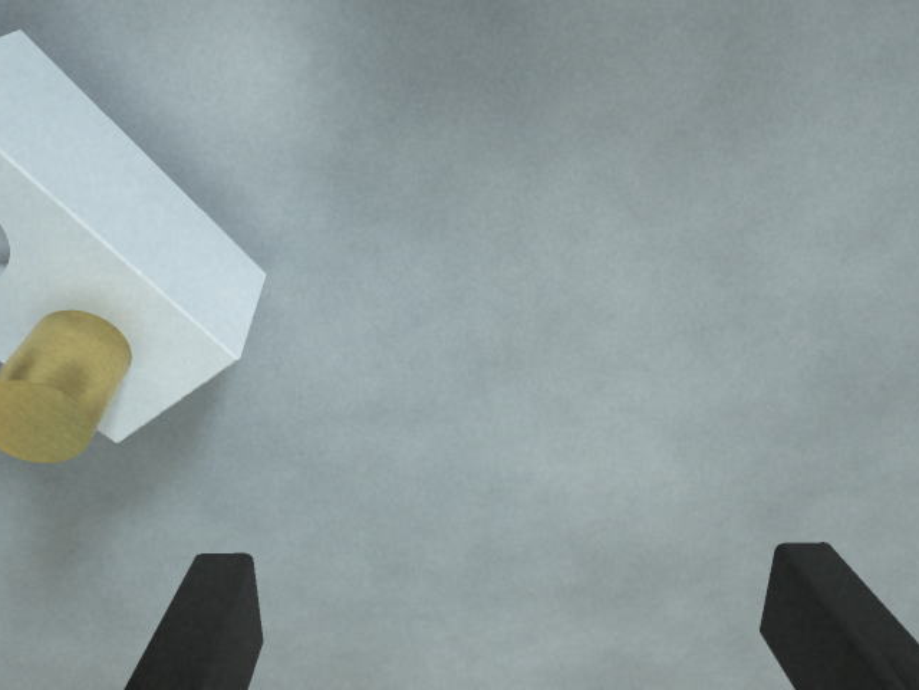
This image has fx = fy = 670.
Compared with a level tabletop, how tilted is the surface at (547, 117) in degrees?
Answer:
0
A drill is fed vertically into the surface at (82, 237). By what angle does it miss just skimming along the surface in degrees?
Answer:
89
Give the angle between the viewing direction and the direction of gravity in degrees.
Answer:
34
